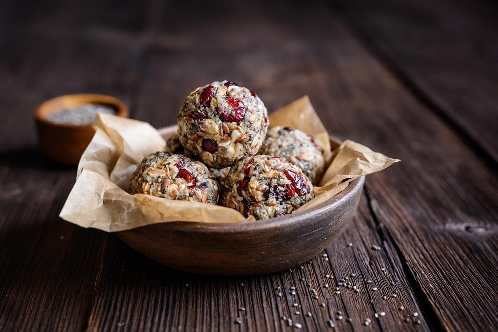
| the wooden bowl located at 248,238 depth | 0.307 m. |
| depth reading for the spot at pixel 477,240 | 0.379 m. |
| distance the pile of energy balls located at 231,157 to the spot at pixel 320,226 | 0.059 m. |
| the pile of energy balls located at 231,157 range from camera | 0.347 m. |
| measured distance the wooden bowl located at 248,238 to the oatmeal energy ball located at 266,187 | 0.033 m. |
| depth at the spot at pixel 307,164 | 0.366 m. |
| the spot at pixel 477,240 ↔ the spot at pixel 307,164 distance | 0.103 m. |
